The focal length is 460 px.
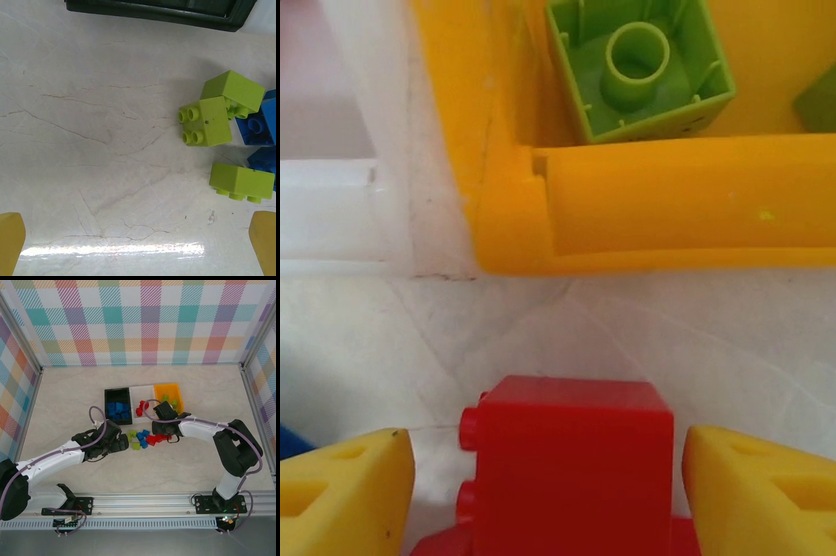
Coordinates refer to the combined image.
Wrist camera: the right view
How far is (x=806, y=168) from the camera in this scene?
73 mm

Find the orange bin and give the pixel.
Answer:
[694, 197]

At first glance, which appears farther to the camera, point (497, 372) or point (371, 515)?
point (497, 372)

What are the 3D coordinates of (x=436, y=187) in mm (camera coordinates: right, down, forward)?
(-20, -15, 75)

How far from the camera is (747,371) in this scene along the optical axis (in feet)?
0.382

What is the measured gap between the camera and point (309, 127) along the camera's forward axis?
0.125m

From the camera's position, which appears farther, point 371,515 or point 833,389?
point 833,389

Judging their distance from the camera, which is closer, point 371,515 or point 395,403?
point 371,515

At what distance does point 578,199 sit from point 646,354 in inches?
2.22

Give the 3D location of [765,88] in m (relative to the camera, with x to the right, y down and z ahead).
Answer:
(0.052, -0.047, 0.116)

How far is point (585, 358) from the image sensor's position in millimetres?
119

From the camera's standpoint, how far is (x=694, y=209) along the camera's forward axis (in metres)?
0.078

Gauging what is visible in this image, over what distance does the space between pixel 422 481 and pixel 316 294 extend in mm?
60

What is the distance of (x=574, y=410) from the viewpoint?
0.087m

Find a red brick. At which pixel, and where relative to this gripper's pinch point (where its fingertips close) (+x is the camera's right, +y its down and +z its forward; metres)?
(569, 447), offset (0.005, -0.003, -0.006)

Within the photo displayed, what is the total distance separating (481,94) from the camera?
63mm

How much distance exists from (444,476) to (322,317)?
5.6cm

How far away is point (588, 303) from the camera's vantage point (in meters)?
0.120

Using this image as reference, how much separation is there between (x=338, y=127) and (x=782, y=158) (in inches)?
4.43

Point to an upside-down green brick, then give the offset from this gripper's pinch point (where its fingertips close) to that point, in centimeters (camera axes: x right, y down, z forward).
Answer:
(638, 64), offset (2.1, -8.5, 1.3)
